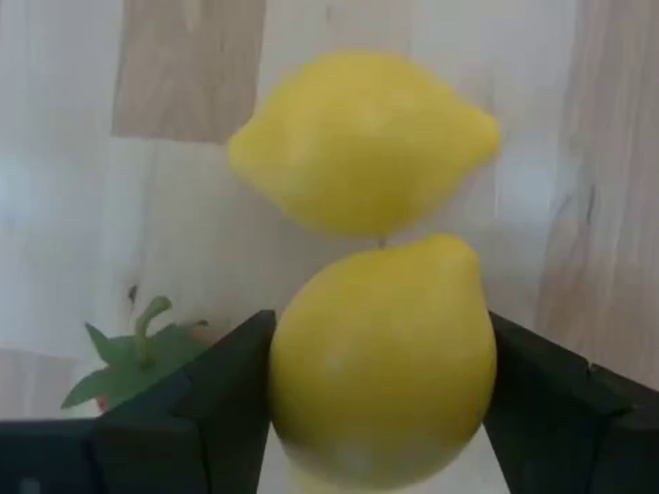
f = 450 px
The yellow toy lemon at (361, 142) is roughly 4 centimetres across.
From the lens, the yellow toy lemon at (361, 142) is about 9 centimetres away.
